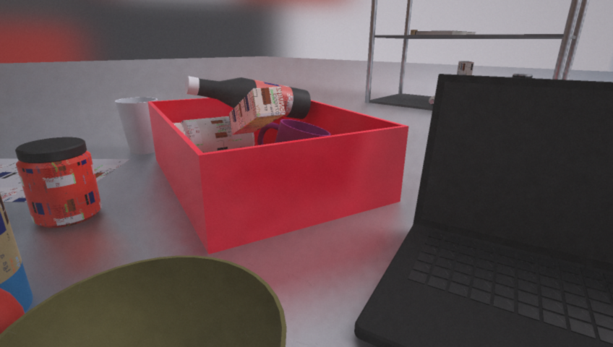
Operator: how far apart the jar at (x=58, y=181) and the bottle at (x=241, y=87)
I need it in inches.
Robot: Roughly 12.3 in in a straight line.
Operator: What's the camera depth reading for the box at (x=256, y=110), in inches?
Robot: 18.7 in or so.
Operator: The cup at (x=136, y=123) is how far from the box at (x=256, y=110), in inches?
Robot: 15.2 in
